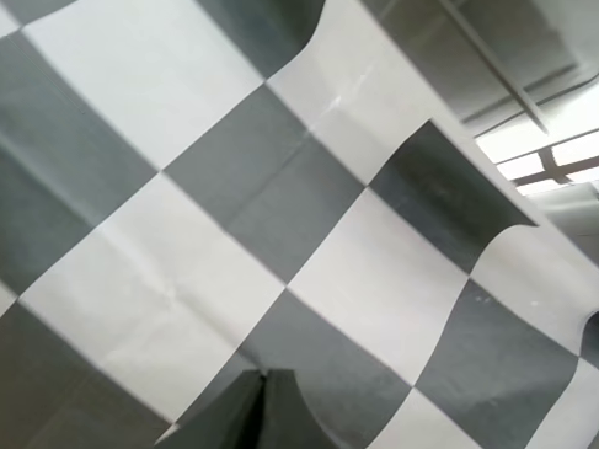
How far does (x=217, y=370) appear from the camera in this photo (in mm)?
411

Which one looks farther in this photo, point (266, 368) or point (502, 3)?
point (502, 3)

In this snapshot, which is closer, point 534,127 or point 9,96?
point 9,96

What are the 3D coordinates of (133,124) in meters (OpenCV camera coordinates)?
(-0.148, -0.089, 0.441)

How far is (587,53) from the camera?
200.1 centimetres

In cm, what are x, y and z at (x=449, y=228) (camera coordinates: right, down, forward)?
(17.4, 0.5, 54.7)

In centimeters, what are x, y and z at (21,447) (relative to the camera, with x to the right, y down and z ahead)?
(-22.7, 18.2, 38.6)

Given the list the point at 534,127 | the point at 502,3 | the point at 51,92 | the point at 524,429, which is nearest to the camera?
the point at 51,92

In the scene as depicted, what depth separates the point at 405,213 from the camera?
0.53m

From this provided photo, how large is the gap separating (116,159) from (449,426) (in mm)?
416

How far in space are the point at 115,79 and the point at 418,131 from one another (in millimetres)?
307

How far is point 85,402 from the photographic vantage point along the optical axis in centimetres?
38.5

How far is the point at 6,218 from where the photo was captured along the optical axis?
0.39m

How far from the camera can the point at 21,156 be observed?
0.40 meters

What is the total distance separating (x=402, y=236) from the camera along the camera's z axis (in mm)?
524

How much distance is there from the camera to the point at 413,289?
1.658 ft

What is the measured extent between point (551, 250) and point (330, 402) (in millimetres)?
320

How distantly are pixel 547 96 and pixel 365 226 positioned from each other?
2.22 m

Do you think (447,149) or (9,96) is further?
(447,149)

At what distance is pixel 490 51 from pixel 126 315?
8.107 feet

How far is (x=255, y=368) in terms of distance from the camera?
16.61 inches

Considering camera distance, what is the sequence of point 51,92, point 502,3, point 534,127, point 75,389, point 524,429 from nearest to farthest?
1. point 75,389
2. point 51,92
3. point 524,429
4. point 502,3
5. point 534,127

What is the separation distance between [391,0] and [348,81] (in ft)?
8.10
